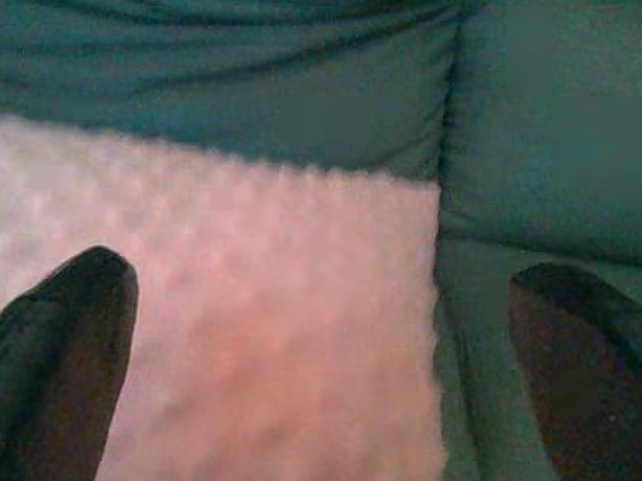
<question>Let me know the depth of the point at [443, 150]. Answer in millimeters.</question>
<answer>481 millimeters.</answer>
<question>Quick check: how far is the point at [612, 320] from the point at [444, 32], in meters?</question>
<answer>0.441 meters.</answer>
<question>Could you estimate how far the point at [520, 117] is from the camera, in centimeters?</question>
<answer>46.4 centimeters.</answer>
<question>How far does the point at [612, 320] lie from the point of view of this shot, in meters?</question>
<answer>0.076 meters.</answer>
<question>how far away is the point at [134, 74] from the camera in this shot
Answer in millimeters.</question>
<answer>421 millimeters.</answer>
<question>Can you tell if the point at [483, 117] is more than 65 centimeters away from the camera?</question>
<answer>No.</answer>
